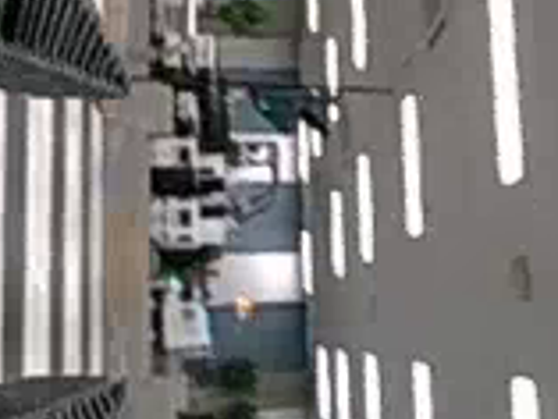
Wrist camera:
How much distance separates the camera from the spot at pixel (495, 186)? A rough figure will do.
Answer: 462cm
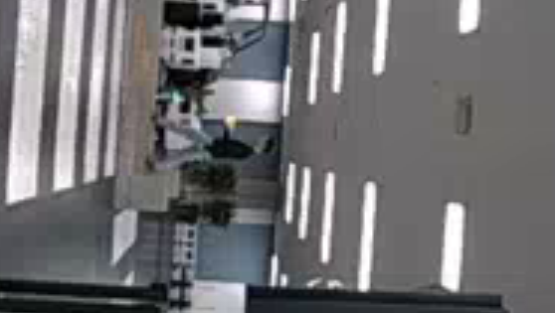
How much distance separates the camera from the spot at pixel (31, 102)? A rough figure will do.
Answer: 341cm
